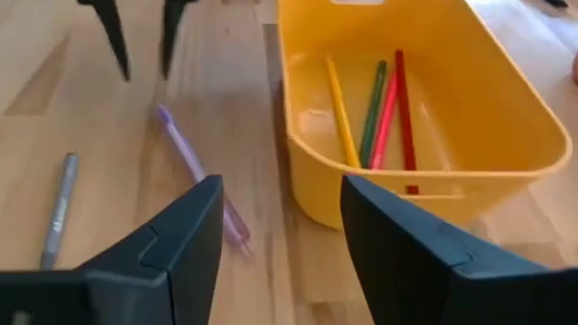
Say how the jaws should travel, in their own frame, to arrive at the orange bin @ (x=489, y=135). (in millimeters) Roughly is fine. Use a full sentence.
It's 145 millimeters to the right, 39 millimeters down and 135 millimeters forward.
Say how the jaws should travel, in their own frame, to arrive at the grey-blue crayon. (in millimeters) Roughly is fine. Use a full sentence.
To bring the fingertips to the grey-blue crayon, the gripper must move 129 millimeters to the left, 92 millimeters down and 90 millimeters forward.
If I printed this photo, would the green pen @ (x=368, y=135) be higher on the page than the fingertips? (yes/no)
Yes.
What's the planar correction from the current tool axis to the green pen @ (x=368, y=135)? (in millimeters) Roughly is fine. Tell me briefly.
Move 78 millimeters to the right and 54 millimeters down.
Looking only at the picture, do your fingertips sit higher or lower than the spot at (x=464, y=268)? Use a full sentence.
The fingertips are higher in the picture.
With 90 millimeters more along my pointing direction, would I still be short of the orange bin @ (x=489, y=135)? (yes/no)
yes
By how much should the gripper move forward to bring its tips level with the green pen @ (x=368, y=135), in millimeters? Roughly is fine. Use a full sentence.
Ignoring sideways offset, the green pen @ (x=368, y=135) is ahead of the fingertips along the gripper's axis by 172 millimeters.
